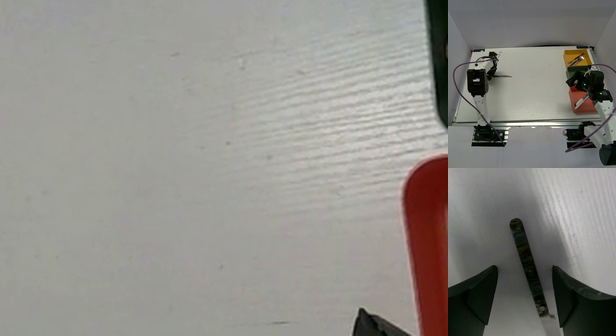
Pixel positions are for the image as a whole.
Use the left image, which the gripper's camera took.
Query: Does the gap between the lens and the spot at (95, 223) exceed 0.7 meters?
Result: No
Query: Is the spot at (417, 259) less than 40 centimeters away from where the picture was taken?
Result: Yes
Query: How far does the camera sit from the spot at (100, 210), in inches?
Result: 15.0 inches or so.
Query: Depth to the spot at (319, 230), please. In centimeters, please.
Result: Close to 32.5 centimeters.
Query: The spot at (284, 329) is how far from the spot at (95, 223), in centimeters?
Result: About 12.4 centimeters, straight-line.
